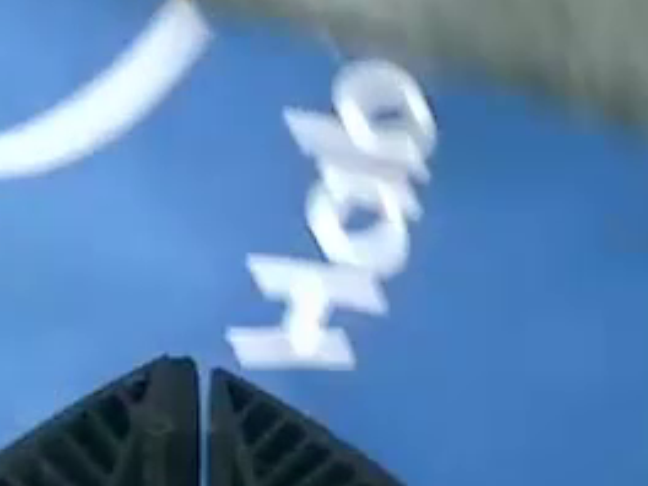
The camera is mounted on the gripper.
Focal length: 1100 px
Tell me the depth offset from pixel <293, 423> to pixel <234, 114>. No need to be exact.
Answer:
5 cm behind.
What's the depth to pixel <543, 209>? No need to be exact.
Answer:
Estimated at 18 cm.
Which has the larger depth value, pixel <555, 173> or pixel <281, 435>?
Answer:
The more distant is pixel <555, 173>.
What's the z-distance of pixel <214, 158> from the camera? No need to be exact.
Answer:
Its depth is about 17 cm.
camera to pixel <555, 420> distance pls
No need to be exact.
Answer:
20 cm from the camera.
